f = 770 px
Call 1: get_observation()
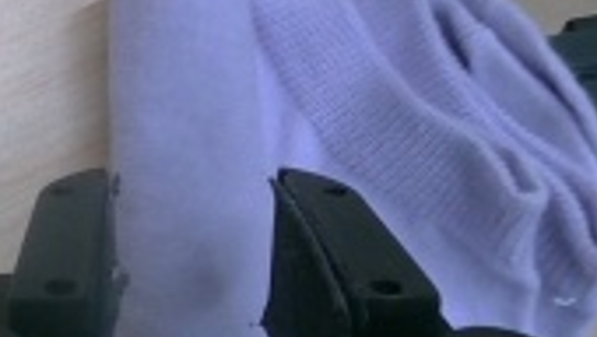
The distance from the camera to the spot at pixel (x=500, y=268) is five inches.
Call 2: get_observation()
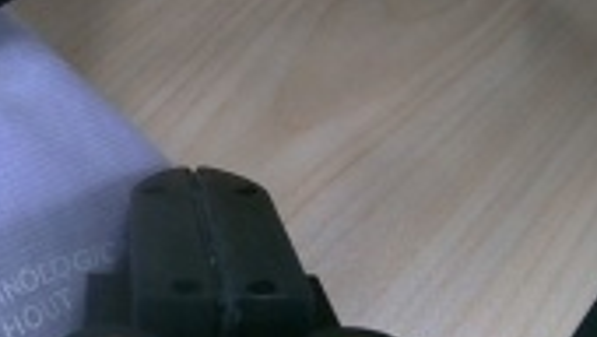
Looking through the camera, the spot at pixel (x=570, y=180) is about seven inches away.
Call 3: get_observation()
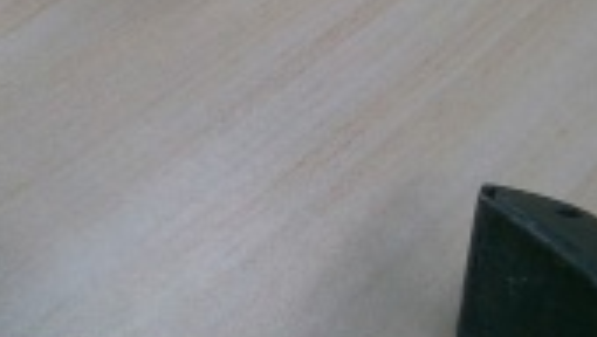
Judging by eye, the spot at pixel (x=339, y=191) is five inches from the camera.
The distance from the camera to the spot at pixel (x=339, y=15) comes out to six inches.
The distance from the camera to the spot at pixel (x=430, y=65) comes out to five inches.
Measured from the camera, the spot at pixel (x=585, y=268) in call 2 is seven inches away.
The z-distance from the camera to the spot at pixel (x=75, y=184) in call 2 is four inches.
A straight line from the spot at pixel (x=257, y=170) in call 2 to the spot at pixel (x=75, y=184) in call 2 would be two inches long.
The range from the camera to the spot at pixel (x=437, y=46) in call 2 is seven inches.
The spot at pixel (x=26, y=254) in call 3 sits four inches from the camera.
